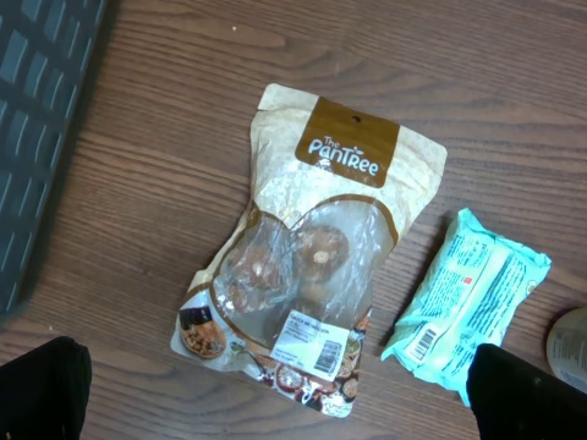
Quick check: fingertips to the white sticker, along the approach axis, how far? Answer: Approximately 142 millimeters
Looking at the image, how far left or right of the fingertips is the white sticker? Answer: 32 millimeters right
